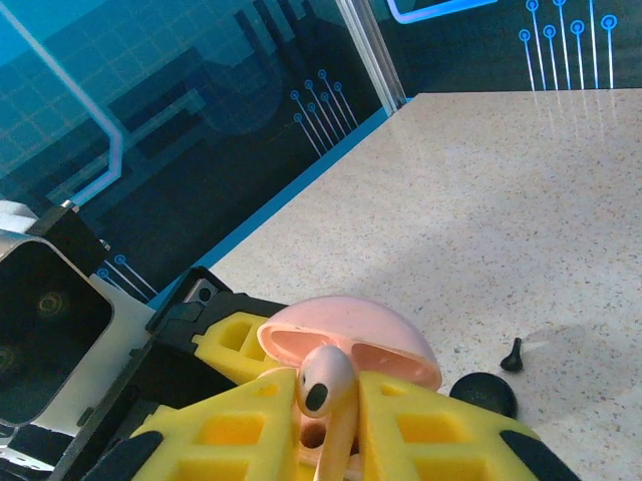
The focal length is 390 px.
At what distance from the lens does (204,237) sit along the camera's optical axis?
76.5 centimetres

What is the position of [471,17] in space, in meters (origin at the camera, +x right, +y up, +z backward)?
(0.234, 0.356, -0.609)

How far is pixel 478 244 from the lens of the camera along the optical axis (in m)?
0.431

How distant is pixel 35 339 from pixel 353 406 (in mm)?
90

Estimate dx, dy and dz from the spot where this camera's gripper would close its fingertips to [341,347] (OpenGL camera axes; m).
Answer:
(0.003, 0.010, -0.001)

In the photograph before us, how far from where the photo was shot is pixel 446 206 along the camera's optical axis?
0.503 meters

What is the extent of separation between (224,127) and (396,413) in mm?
725

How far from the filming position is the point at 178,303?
0.167m

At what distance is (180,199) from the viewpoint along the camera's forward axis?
0.720 m

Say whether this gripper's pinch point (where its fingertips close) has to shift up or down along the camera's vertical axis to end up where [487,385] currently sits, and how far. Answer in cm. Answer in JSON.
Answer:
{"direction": "down", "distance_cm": 7.3}

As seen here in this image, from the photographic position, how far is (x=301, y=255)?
1.921 ft

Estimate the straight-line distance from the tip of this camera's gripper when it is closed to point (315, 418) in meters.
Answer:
0.008

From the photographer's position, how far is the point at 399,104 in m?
0.864

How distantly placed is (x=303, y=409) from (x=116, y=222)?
696mm

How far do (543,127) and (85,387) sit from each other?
58.3 centimetres

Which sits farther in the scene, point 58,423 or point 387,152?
point 387,152

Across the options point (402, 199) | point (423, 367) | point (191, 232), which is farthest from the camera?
point (191, 232)

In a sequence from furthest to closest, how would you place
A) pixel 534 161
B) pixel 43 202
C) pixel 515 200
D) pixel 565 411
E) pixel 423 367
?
pixel 43 202, pixel 534 161, pixel 515 200, pixel 565 411, pixel 423 367

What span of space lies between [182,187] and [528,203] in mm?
564

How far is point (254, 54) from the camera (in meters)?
0.713

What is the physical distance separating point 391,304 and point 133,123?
1.702ft

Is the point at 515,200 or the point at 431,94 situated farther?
the point at 431,94

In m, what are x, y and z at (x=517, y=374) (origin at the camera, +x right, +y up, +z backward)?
(0.155, -0.103, -0.310)

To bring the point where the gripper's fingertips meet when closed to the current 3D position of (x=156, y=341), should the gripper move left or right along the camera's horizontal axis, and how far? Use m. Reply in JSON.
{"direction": "left", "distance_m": 0.062}

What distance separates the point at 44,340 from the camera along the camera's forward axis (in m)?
0.110

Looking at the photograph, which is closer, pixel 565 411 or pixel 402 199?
pixel 565 411

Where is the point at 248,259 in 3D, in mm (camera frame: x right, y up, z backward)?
(-123, -24, -654)
